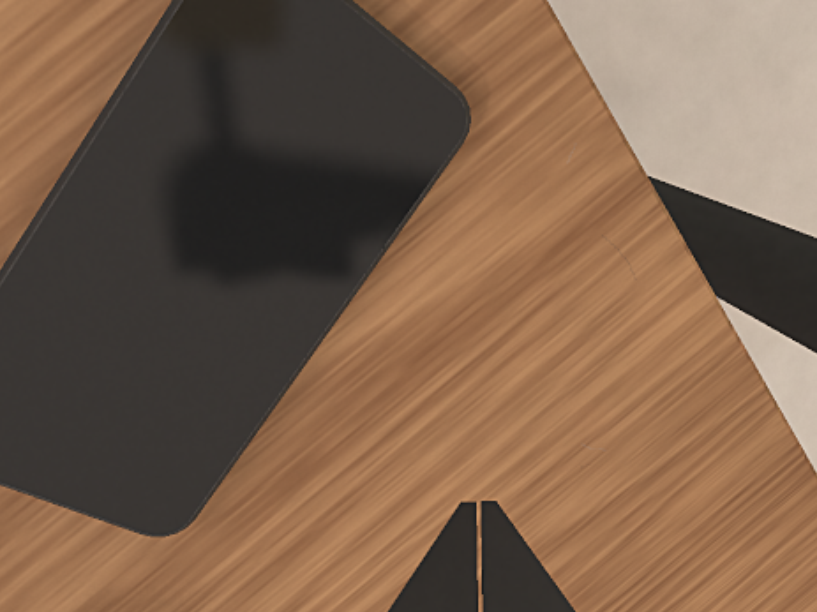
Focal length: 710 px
For the TCP to aim directly at the phone, the required in-plane correction is 7.4 cm left and 3.0 cm up.
The hand is nearer to either the point at (655, 455) or the point at (487, 67), and that one is the point at (487, 67).
For alignment with the point at (530, 242), the direction of travel is right.
Only counting the approach direction, the phone is forward of the fingertip plane by 7.2 cm.
Aligning the fingers with the point at (530, 242), as seen in the wrist camera, takes a vertical move of 2.1 cm up.
